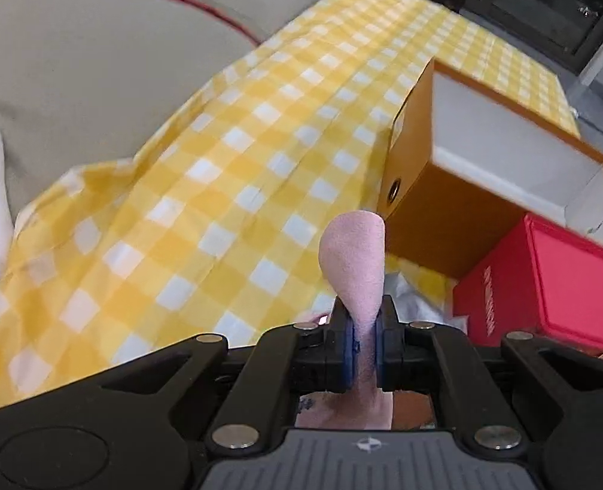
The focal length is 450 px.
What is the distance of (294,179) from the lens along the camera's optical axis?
0.449m

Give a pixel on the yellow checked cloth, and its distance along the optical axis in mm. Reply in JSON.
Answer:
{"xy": [223, 184], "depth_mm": 415}

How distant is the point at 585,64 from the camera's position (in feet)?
7.700

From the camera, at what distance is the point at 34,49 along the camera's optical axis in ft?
1.415

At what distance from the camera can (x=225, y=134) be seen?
0.458m

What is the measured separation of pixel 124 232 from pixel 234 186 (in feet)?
0.381

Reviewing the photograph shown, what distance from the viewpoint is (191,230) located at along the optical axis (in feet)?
1.227

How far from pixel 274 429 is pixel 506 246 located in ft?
1.111

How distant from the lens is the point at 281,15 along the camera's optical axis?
0.688m

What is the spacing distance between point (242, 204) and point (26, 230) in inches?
7.73

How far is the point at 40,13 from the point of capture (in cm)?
47.2

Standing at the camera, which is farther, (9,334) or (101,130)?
(101,130)

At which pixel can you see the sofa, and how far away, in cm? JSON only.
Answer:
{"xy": [61, 40], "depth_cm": 45.4}

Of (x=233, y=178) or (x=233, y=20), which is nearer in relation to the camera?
(x=233, y=178)

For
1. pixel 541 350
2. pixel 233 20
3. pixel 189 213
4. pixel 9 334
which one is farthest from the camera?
pixel 233 20

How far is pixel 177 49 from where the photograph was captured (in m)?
0.526

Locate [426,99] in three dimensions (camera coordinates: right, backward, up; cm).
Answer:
(12.5, -42.3, 14.7)

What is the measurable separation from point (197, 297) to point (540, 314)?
253 mm

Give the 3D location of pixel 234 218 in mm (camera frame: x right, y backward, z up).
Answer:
(-60, -395, 23)
